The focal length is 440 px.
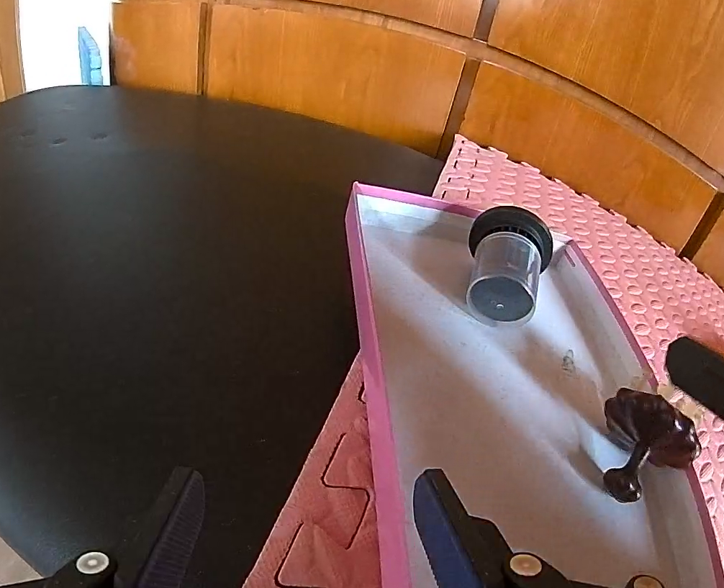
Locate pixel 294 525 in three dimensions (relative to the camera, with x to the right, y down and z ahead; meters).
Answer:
(-0.024, 0.088, 0.152)

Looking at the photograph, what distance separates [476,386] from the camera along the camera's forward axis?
0.731 feet

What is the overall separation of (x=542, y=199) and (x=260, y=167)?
302mm

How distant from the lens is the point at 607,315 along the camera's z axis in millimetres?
281

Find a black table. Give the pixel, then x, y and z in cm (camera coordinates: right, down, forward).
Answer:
(80, 289), at (-18.7, -0.9, 25.6)

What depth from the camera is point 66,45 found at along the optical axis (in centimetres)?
113.4

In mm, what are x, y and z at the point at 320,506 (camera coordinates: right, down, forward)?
(-15, 84, 160)

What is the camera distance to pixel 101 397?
0.652ft

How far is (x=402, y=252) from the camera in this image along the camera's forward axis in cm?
29.1

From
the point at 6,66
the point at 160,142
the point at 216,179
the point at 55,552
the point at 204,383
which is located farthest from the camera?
the point at 6,66

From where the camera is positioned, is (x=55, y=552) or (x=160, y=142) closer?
(x=55, y=552)

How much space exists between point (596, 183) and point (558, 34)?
0.659ft

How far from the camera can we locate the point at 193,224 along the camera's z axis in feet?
1.082

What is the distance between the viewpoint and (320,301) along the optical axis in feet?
0.925

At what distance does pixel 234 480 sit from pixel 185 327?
4.11 inches

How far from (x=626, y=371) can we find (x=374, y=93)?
1.519 feet

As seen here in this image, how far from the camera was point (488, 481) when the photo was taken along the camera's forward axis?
7.19 inches

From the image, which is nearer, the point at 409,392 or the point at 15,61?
the point at 409,392
